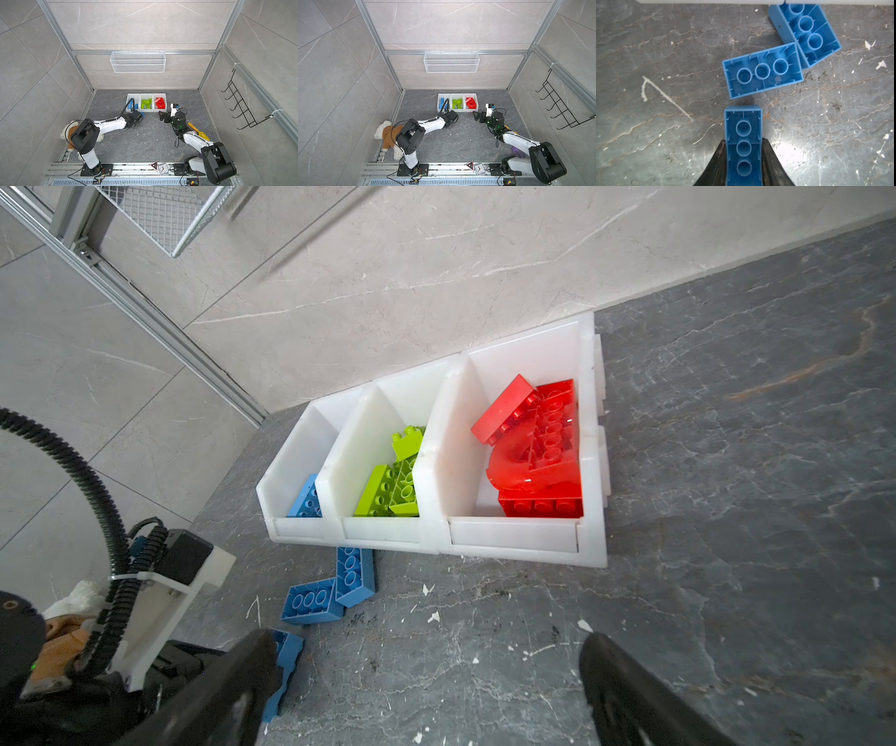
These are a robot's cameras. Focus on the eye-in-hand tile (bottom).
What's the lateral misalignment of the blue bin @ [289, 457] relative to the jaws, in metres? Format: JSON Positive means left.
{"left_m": 0.174}
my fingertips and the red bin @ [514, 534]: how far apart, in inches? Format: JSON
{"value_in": 5.4}
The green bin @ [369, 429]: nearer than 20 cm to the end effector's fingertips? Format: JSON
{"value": false}
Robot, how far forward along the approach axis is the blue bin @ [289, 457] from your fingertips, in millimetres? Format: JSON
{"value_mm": 307}
